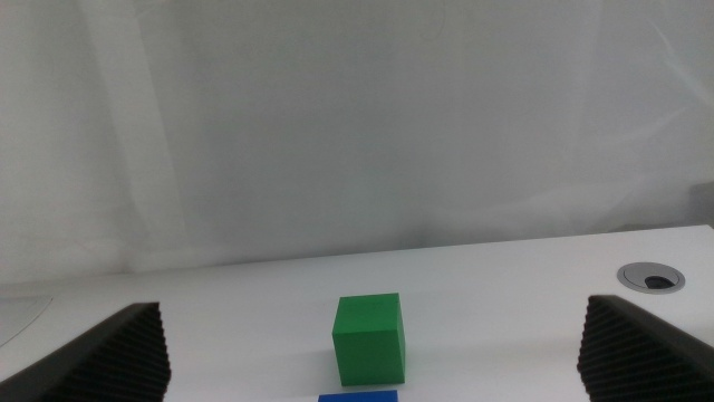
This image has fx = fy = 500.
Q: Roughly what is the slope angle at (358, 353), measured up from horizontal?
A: 83°
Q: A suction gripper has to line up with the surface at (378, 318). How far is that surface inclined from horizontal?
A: 2°
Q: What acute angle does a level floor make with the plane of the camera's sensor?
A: 70°
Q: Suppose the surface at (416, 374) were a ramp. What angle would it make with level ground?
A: 0°
